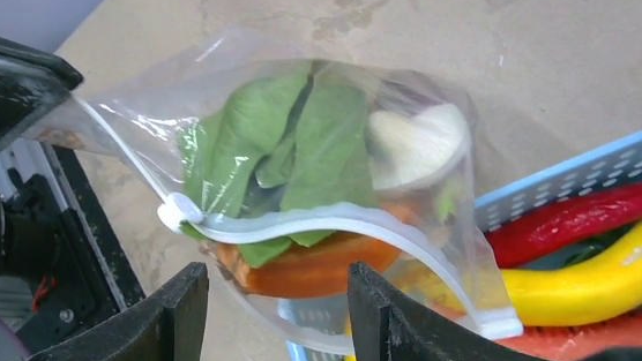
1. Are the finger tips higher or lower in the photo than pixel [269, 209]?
lower
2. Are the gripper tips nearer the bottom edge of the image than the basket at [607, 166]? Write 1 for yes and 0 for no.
1
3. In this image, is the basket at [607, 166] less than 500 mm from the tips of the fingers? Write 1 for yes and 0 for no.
1
